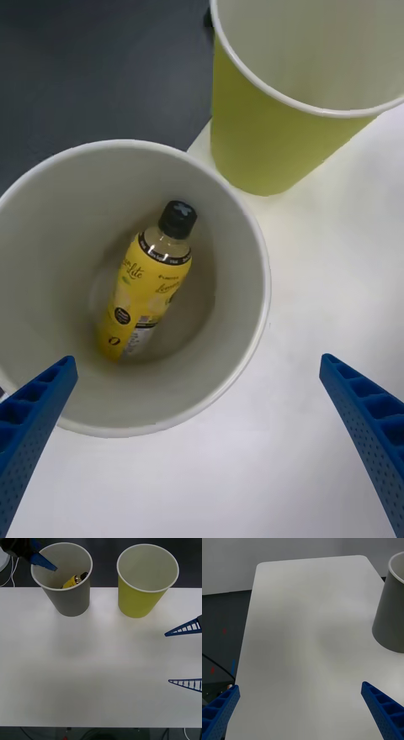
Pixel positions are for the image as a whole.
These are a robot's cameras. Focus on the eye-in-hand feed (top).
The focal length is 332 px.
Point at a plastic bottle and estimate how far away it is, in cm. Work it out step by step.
Location: (151, 281)
Opposite edges: (119, 267), (174, 294)
Size in the image = √((174 − 119)² + (294 − 267)²) = 61 px
Actual size ≈ 6.2 cm
Depth = focal length × actual size ÷ size in the image = 332 × 6.2 ÷ 61 = 33.7 cm
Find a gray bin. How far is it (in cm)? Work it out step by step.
Location: (253, 277)
Opposite edges: (134, 140), (134, 436)
Size in the image = 436 − 140 = 296 px
Actual size ≈ 21.0 cm
Depth = focal length × actual size ÷ size in the image = 332 × 21.0 ÷ 296 = 23.6 cm
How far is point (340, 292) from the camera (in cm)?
48.2
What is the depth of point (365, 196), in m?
0.515
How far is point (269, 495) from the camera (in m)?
0.422
